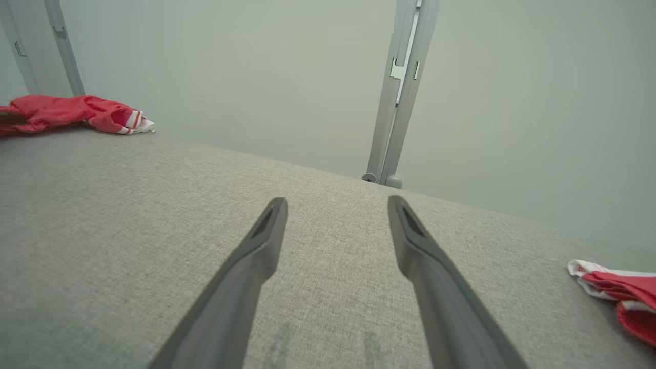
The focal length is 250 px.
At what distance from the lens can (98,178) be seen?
25.2cm

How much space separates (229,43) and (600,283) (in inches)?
28.87

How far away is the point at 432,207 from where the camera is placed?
287 mm

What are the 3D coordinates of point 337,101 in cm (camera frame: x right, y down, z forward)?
(2.4, -19.1, 58.5)

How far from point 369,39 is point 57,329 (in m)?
0.586

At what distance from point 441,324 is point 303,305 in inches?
4.35

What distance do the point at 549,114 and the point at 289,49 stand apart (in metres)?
0.555

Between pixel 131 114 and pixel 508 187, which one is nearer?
pixel 131 114

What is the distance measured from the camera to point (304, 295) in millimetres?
160

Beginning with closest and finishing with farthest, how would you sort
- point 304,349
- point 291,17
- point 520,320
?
point 304,349, point 520,320, point 291,17

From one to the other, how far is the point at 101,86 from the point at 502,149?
1144 millimetres

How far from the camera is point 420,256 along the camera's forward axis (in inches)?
3.05

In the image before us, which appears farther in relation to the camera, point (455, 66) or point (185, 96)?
point (185, 96)

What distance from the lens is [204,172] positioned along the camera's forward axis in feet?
0.953

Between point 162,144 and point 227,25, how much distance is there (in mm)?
383

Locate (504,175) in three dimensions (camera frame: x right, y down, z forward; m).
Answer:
(0.393, -0.018, 0.553)

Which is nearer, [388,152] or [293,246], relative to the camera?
[293,246]

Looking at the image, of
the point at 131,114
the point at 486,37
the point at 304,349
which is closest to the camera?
the point at 304,349

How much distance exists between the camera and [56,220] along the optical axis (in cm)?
19.5

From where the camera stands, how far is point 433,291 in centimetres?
6.8

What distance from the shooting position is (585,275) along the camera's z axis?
0.627 feet

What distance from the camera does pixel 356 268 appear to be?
184 millimetres

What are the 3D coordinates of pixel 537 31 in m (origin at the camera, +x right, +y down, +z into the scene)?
(0.378, -0.274, 0.433)
